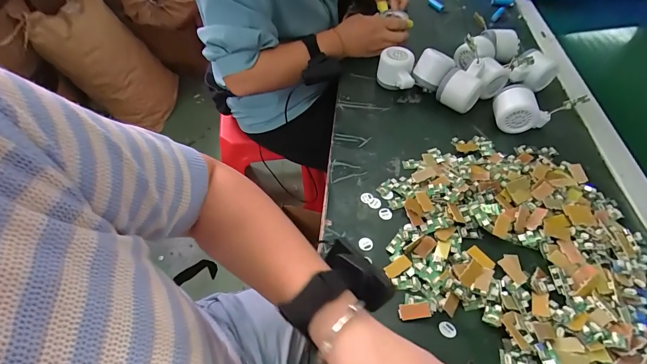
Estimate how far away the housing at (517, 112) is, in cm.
53.2
